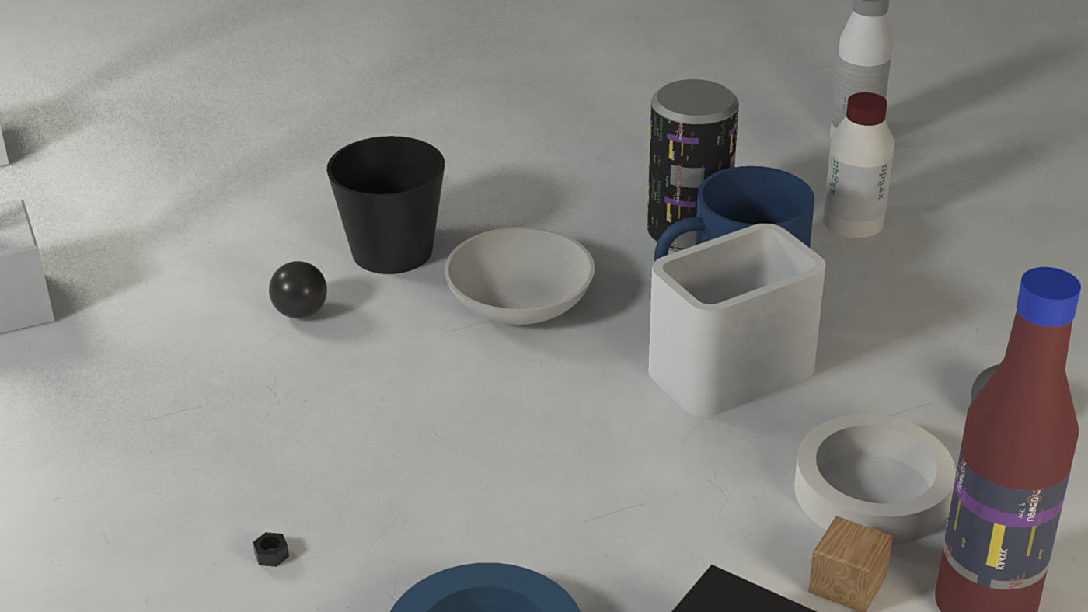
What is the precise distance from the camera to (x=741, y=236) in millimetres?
1155

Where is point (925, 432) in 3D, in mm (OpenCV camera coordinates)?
(248, 82, 1082)

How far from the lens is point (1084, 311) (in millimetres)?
1231

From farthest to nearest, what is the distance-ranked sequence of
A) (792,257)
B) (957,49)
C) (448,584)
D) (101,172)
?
(957,49) > (101,172) > (792,257) > (448,584)

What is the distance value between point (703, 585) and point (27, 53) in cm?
96.4

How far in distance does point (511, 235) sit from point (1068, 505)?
17.98 inches

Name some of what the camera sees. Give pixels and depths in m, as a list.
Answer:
- bottle (1014, 460): 0.890 m
- ball (298, 290): 1.204 m

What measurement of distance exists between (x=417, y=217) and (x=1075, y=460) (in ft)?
1.64

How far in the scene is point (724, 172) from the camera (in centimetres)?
124.3

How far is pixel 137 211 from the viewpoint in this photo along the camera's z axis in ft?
4.45

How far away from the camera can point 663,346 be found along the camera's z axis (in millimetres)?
1140

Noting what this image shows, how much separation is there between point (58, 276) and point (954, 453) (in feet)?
2.24

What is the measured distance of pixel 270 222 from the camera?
1.34 meters

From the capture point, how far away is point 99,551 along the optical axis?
1.03 metres

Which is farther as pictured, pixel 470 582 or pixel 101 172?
pixel 101 172

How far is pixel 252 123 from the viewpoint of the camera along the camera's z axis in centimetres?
147.4

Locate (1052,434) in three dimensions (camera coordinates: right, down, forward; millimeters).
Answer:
(271, 69, 885)

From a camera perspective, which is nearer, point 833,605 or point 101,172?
point 833,605
